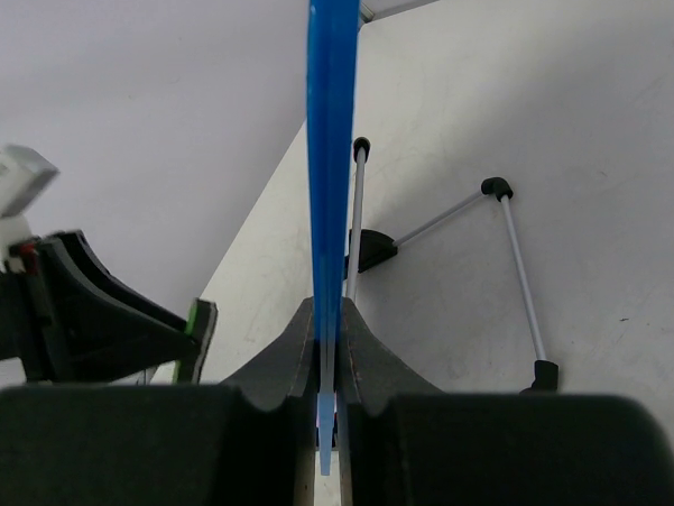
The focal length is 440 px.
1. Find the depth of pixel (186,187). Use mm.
727 mm
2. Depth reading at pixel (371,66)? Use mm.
595 mm
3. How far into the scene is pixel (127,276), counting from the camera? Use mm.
734 mm
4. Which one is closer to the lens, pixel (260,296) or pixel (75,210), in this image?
pixel (260,296)
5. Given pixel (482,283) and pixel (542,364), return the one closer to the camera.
pixel (542,364)
